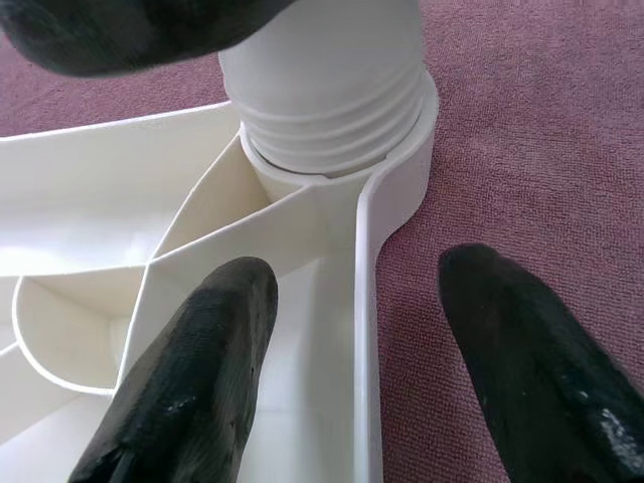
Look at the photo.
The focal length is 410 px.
Of the spot at pixel (62, 320) and the spot at pixel (66, 103), which is a longer way from the camera?
the spot at pixel (66, 103)

Relative to the camera, is the spot at pixel (607, 79) nearer than the spot at pixel (140, 339)? Write 1 for yes and 0 for no.
0

camera to the spot at pixel (452, 239) distance pls
(Unit: m)
0.127 m

What's the depth of the spot at pixel (543, 252) in this frame, in m?
0.118 m

I want to know how far the spot at pixel (478, 73) is from the camera. (Unit: m)
0.159 m

Quick check: how far is the spot at pixel (66, 103) from the spot at pixel (543, 252), in m?
0.246 m

